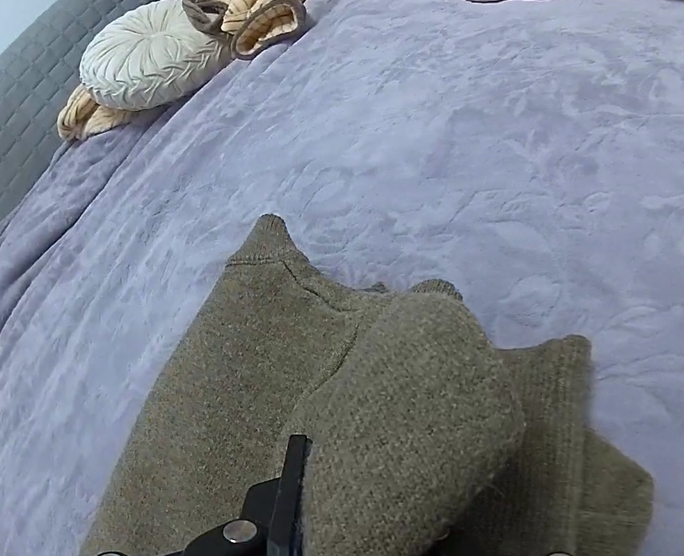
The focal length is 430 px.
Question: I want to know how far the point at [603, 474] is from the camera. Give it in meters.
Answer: 0.112 meters

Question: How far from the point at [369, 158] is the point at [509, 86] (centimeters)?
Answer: 11.2 centimeters

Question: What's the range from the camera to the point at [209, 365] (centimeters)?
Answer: 19.2 centimeters

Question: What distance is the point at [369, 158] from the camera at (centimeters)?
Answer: 29.4 centimeters

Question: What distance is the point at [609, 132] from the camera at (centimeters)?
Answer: 19.3 centimeters

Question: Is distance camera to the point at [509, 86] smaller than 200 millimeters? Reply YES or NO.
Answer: NO

